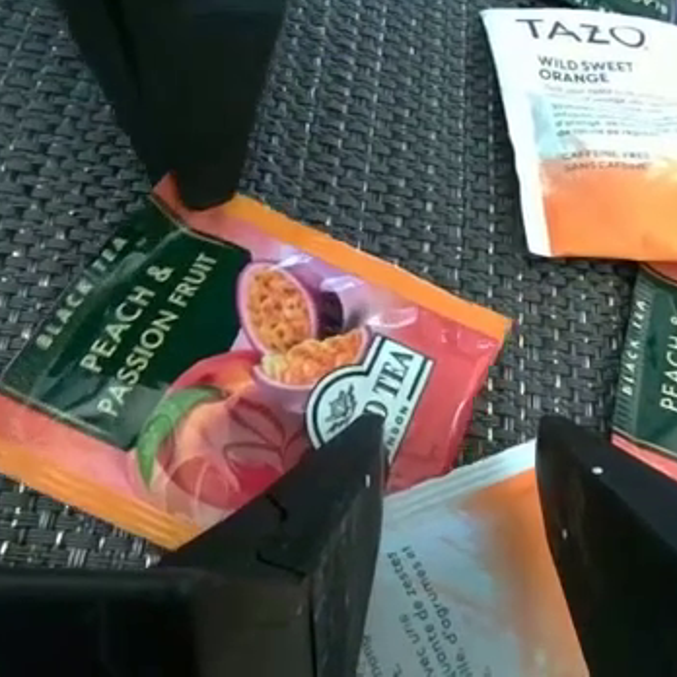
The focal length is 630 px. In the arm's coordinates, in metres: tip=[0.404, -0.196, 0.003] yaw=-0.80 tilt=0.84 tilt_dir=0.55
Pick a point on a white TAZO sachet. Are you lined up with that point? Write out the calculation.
White TAZO sachet: pixel (641, 158)
Going straight down, the gripper lands at: (443, 443)
Offset right in the picture: about 0.048 m
Offset up in the picture: about 0.068 m
Picture right, in the arm's axes = (cos(yaw), sin(yaw)) = (cos(-0.80), sin(-0.80)) = (0.697, -0.717)
Picture up, in the arm's axes = (-sin(yaw), cos(yaw)) = (0.717, 0.697)
Move = offset right * picture right + offset up * picture up = 0.048 * (0.697, -0.717) + 0.068 * (0.717, 0.697) = (0.082, 0.013) m
New position = tip + move = (0.404, -0.196) + (0.082, 0.013) = (0.486, -0.183) m
Length of the move = sqrt(0.082^2 + 0.013^2) = 0.083 m
Lined up (within 0.02 m)? 0.083 >= 0.02, so no
